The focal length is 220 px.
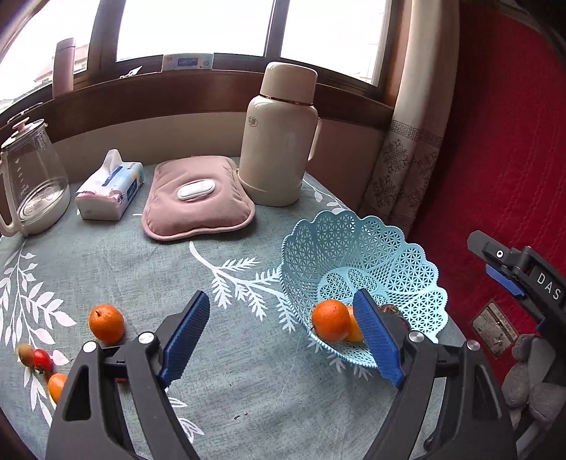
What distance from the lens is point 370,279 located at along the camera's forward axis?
28.2cm

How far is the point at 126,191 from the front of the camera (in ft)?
0.954

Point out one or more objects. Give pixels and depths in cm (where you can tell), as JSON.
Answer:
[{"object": "cream thermos", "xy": [280, 137], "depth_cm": 31.9}, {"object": "red fruit", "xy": [43, 359]}, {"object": "tissue pack", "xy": [110, 189], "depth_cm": 26.0}, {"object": "glass kettle", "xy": [30, 184]}, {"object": "light blue lattice basket", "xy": [387, 244], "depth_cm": 29.5}, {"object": "red quilted wall", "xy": [508, 141]}]

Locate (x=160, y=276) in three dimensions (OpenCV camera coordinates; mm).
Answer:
(-143, 54, 224)

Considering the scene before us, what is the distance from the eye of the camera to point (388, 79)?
28.14 inches

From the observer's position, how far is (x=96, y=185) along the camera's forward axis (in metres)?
0.256

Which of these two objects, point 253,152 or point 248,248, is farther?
point 253,152

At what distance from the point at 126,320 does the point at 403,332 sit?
0.242 metres

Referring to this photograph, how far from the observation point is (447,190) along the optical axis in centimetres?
76.7

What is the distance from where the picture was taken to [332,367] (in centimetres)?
18.3

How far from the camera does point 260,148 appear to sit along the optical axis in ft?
1.091

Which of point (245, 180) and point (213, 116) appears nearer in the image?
point (245, 180)

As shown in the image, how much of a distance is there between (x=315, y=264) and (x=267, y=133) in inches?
8.12

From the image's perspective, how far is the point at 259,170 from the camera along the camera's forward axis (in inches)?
13.89

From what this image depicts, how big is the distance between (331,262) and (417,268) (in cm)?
12.5

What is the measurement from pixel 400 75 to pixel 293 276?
0.963 m

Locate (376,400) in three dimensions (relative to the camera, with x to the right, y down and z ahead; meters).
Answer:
(0.094, 0.169, 0.155)

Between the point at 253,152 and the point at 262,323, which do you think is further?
the point at 253,152
